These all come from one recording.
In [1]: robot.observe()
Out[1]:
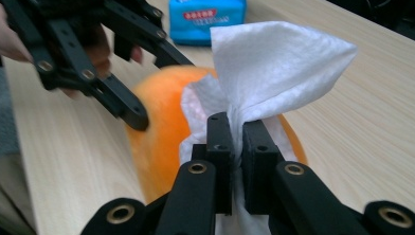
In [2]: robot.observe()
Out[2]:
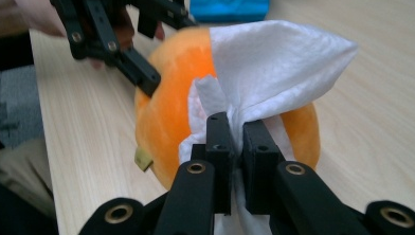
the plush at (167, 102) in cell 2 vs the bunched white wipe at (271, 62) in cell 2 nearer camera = the bunched white wipe
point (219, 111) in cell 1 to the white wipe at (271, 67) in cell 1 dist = 2.9 cm
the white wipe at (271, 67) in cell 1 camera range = 9.3 cm
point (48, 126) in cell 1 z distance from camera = 26.1 cm
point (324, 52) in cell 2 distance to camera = 9.2 cm
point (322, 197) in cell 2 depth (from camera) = 5.6 cm
